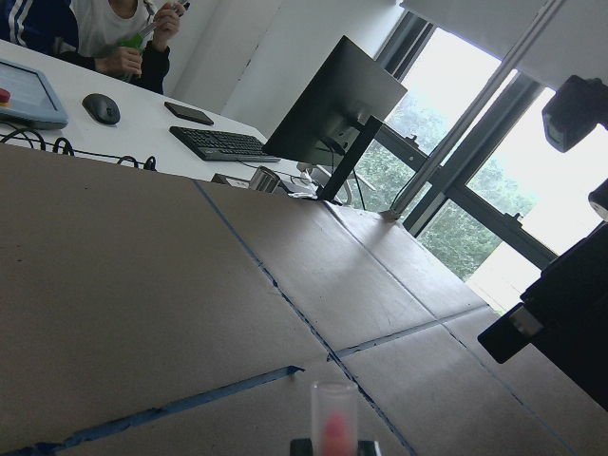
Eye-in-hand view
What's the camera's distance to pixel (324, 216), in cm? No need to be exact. approximately 105 cm
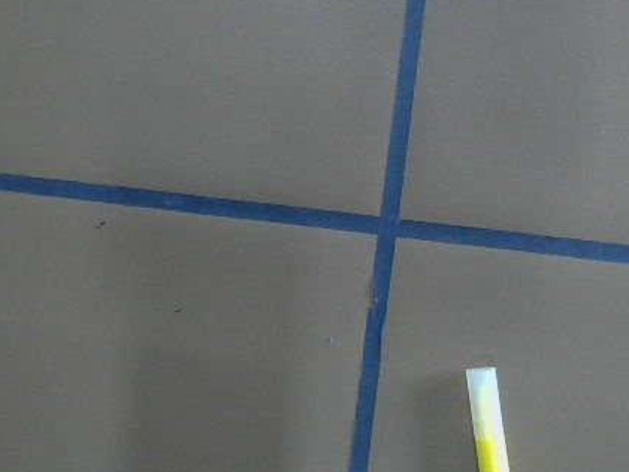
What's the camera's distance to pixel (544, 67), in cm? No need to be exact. approximately 38 cm
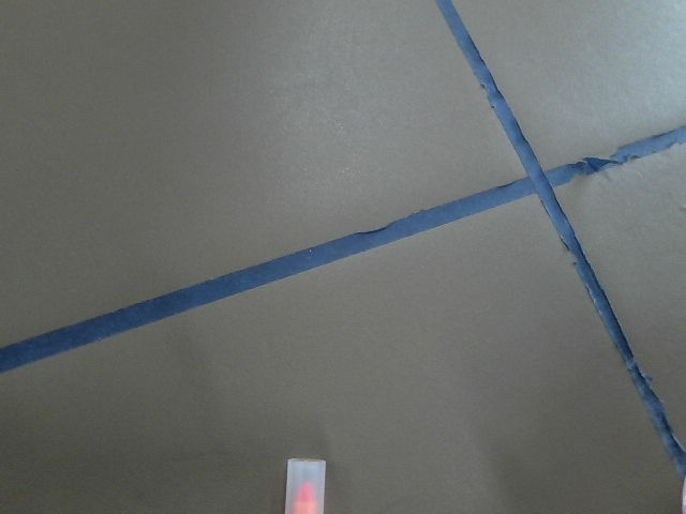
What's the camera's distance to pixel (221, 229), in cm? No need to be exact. approximately 23 cm
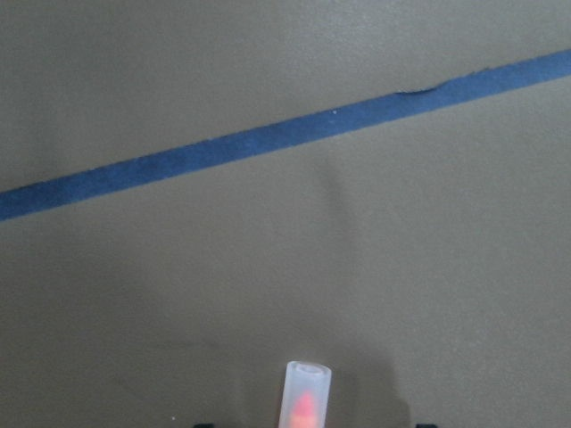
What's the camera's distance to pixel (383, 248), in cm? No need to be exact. approximately 16 cm
